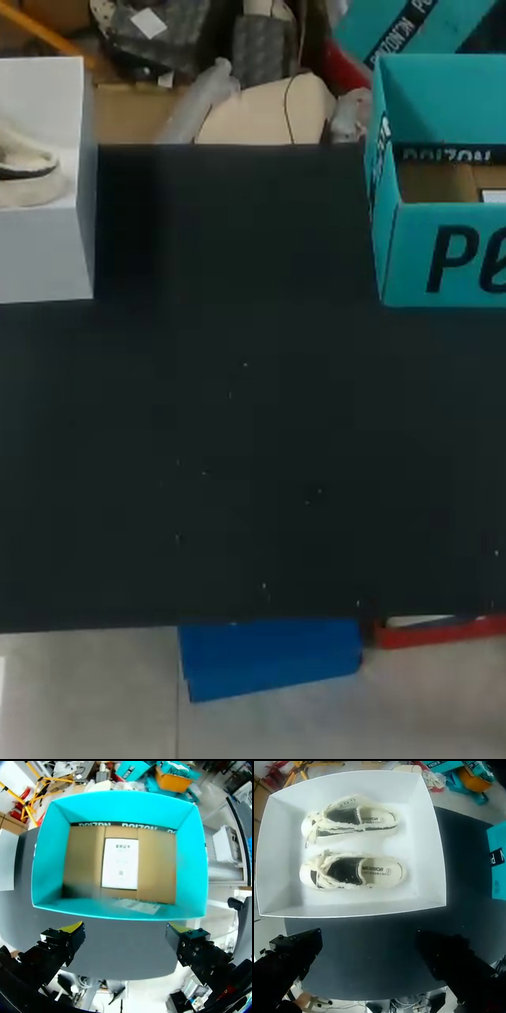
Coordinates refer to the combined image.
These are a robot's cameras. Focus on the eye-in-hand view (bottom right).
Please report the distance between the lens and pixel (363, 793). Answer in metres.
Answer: Close to 0.274 metres.
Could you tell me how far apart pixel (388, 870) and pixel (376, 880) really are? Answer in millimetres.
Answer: 39 millimetres or so.
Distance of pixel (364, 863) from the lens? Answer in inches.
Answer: It's 12.4 inches away.
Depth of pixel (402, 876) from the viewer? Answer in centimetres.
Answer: About 32.0 centimetres from the camera.
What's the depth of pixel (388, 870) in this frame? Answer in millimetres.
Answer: Roughly 320 millimetres.
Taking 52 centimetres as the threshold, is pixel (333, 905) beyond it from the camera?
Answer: no
